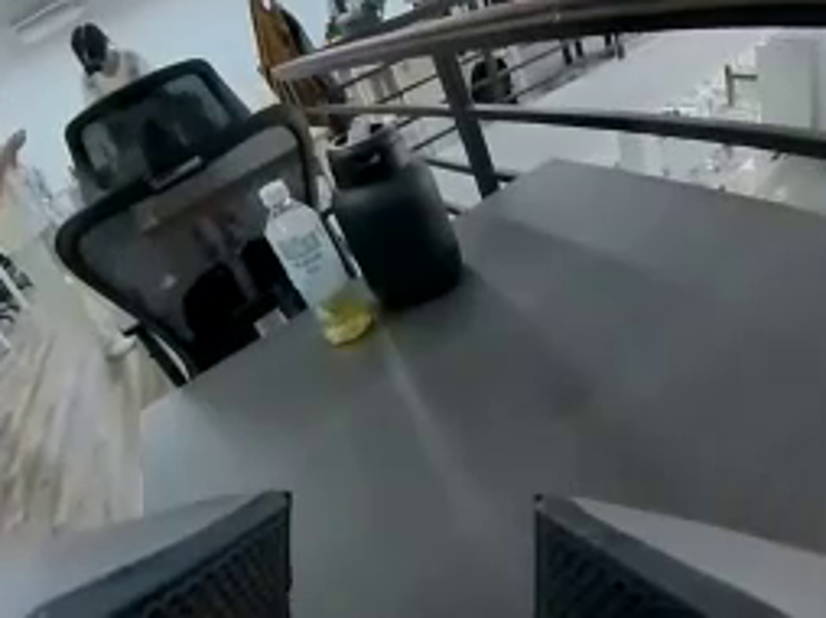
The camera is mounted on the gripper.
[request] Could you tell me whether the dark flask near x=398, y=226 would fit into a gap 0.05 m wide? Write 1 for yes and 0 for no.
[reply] 0
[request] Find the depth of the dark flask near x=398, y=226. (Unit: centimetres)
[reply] Roughly 54.8 cm from the viewpoint.
